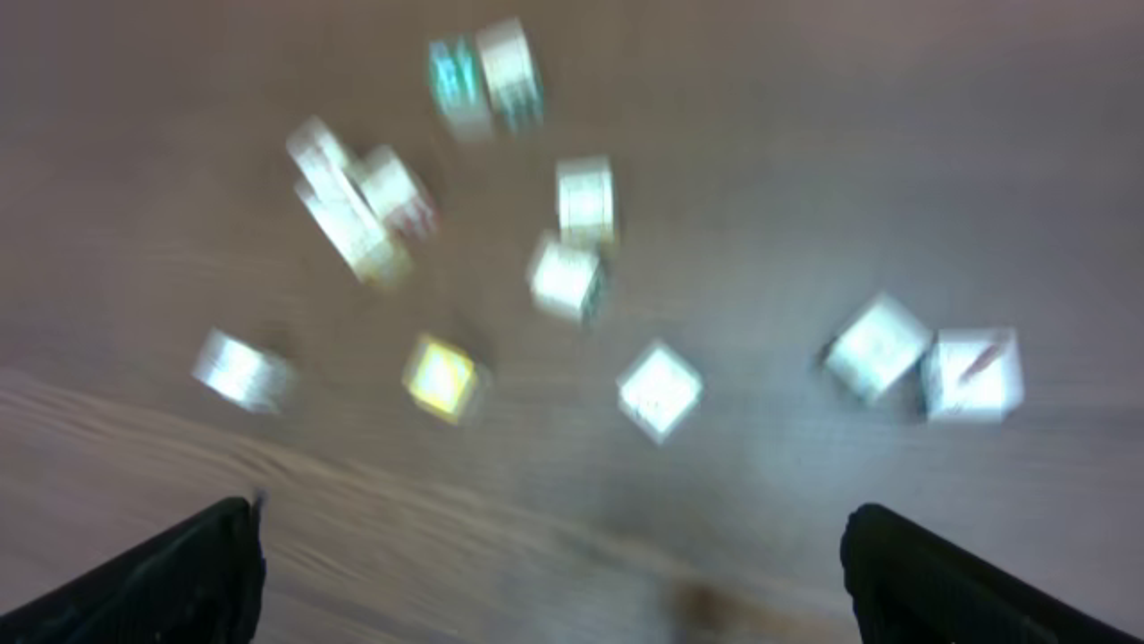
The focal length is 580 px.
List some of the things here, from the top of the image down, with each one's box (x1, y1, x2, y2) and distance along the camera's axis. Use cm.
- white cube: [475, 20, 536, 109], 34.9 cm
- white cube: [556, 156, 617, 245], 31.4 cm
- white cube: [529, 233, 602, 322], 30.7 cm
- white cube: [826, 295, 931, 402], 26.1 cm
- white cube: [922, 329, 1024, 422], 24.9 cm
- white cube: [193, 329, 295, 413], 34.2 cm
- yellow cube: [404, 335, 481, 424], 31.0 cm
- white cube: [617, 342, 702, 444], 28.2 cm

